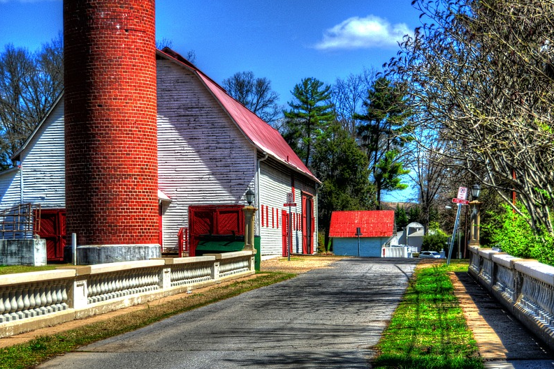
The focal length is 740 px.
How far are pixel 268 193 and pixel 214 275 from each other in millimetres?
15065

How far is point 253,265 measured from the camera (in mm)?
27341

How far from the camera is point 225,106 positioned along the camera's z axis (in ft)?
111

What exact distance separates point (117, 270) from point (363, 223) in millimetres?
45613

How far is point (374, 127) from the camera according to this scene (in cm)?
7063

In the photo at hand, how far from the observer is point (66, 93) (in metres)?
25.2

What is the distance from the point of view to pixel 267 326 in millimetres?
11788

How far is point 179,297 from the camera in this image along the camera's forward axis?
17.5 meters

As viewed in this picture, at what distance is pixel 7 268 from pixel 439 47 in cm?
1786

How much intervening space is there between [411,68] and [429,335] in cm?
634

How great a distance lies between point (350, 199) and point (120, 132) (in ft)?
129

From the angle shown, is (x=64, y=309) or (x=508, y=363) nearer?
(x=508, y=363)

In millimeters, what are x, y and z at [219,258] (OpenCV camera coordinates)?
(-1780, 2299, 22845)

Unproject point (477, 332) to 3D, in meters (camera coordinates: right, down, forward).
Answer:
(2.86, 2.12, 10.62)

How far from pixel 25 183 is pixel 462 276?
69.3 ft

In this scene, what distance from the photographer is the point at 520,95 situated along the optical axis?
13.4 meters

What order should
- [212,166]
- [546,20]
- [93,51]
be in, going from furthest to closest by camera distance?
1. [212,166]
2. [93,51]
3. [546,20]

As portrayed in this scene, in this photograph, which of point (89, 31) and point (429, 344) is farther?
point (89, 31)

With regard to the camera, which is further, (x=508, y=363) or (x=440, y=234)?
(x=440, y=234)

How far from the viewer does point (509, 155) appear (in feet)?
49.1

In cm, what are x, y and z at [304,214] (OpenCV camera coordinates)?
(178, 193, 4748)

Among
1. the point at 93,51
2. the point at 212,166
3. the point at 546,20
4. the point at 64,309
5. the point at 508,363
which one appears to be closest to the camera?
the point at 508,363

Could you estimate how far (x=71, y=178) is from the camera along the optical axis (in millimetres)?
25045
